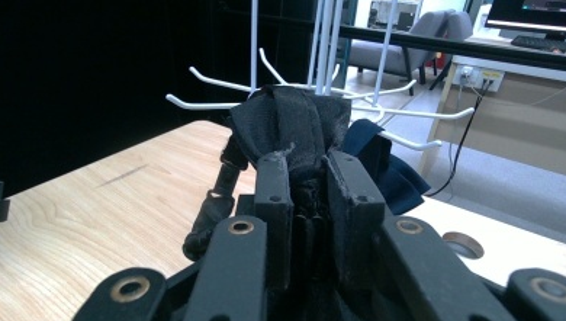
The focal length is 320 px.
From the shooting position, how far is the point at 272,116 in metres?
0.120

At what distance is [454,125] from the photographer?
4.517ft

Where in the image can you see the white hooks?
(214, 80)

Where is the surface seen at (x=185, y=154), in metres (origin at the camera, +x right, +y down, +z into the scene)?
(-0.174, -0.010, 0.559)

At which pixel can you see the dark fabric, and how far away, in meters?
(289,125), 0.114 meters

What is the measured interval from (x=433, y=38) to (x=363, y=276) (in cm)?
106.6

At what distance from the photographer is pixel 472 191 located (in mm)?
1659

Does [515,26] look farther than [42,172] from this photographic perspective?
Yes

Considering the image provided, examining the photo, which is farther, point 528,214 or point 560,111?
point 528,214

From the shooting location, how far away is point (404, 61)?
2.866 m

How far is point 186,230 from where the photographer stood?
39.8 centimetres

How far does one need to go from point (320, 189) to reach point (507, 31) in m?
1.903

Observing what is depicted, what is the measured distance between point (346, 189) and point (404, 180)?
156 millimetres

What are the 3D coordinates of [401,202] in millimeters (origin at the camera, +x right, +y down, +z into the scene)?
(84, 30, 225)

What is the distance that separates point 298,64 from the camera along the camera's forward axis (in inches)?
57.07

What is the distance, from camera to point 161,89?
4.377ft

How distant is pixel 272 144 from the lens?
11.5 centimetres

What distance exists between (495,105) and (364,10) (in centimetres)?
281.7
